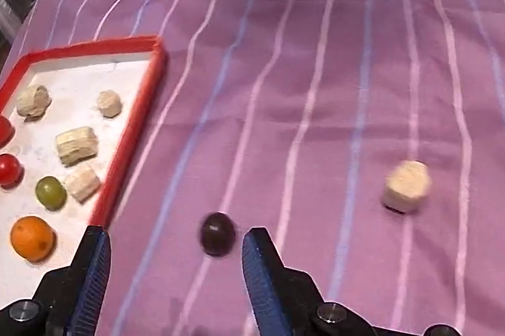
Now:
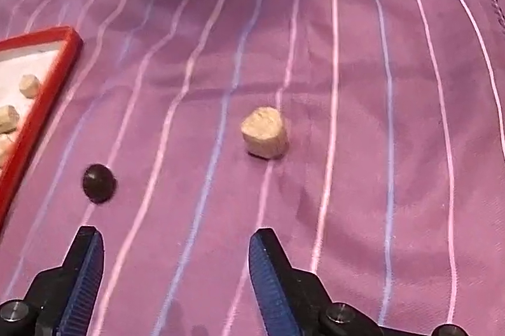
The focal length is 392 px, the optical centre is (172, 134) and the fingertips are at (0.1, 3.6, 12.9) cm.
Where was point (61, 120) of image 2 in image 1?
[153, 150]
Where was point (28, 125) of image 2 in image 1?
[119, 154]
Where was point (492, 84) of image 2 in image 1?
out of view
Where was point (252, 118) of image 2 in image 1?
[400, 173]
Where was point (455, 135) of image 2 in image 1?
out of view
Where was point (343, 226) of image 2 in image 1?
[479, 288]
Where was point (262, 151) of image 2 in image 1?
[402, 206]
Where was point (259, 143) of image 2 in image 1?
[405, 200]
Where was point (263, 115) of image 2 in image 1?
[411, 171]
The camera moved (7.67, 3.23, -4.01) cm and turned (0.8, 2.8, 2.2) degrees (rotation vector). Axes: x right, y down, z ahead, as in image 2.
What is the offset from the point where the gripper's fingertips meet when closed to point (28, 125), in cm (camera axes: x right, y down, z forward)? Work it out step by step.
Match in image 1: (119, 154)
Lens distortion: too large to triangulate
Estimated depth ≈ 34.5 cm
Right of the camera ≈ -13.3 cm
Down from the camera ≈ -0.9 cm
Offset = (right, down, depth) − fingertips = (-13.3, -0.9, 34.5) − (0.1, 3.6, 12.9) = (-13.4, -4.5, 21.6) cm
Between the fingers? no
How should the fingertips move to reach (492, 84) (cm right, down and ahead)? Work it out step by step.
Match in image 1: out of view, so can't triangulate
Estimated depth ≈ 21.8 cm
Right of the camera ≈ 23.9 cm
Down from the camera ≈ -3.8 cm
Offset = (right, down, depth) − fingertips = (23.9, -3.8, 21.8) − (0.1, 3.6, 12.9) = (23.8, -7.4, 8.9) cm
Between the fingers? no
